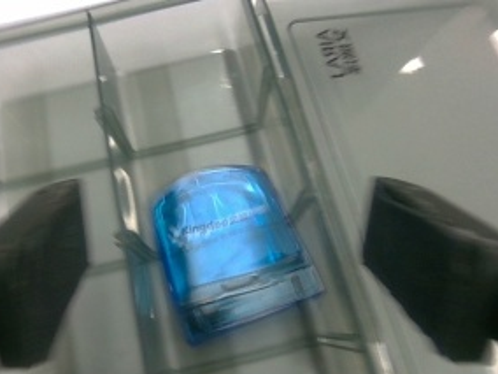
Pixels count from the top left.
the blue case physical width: 2.0 inches
